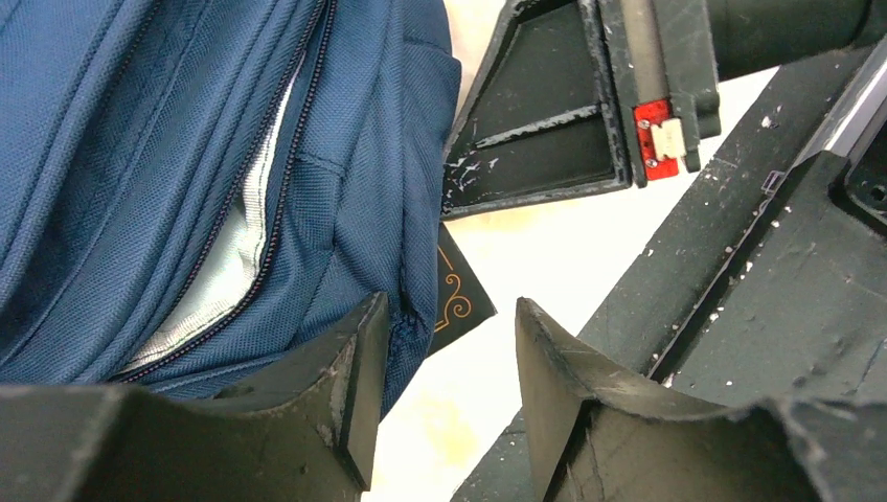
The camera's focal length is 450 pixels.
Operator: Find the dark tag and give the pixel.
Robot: (x=460, y=299)
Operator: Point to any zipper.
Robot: (x=273, y=208)
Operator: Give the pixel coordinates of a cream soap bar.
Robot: I'd need a view that shows the cream soap bar, and this one doesn't.
